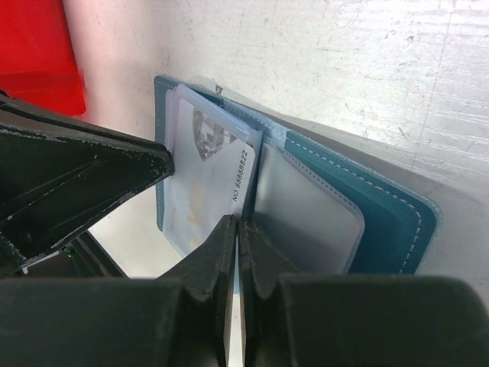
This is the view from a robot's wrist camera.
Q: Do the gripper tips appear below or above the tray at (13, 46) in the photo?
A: below
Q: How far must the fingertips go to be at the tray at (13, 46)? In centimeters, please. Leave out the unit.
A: 21.7
